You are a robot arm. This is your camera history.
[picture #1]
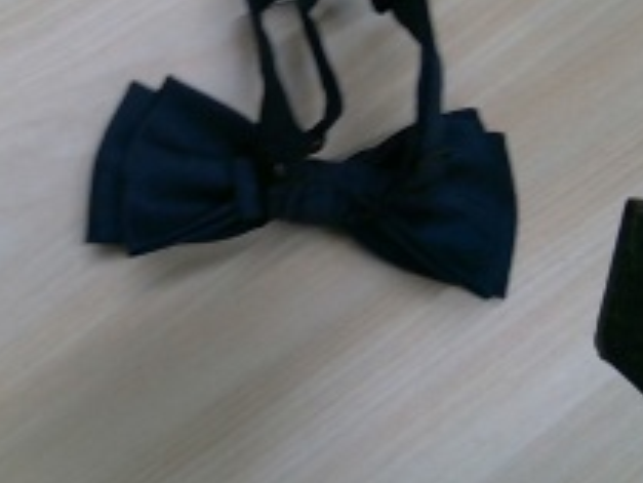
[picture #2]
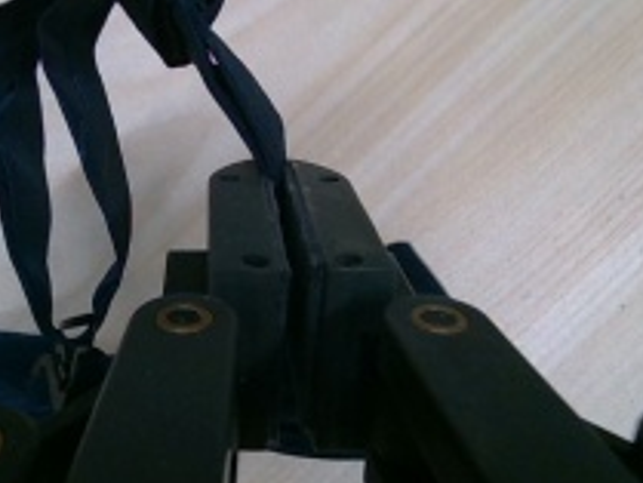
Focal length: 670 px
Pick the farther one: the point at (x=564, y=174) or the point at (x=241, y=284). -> point at (x=564, y=174)
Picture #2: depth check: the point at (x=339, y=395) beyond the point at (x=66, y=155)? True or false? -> false
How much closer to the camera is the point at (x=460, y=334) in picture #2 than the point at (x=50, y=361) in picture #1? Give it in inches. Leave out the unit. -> 3.6
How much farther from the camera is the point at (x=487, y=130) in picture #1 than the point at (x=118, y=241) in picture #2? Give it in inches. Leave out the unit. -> 1.8
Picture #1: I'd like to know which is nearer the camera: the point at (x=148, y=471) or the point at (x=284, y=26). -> point at (x=148, y=471)
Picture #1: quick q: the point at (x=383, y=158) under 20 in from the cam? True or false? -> true
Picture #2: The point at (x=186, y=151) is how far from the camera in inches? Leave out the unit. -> 6.5
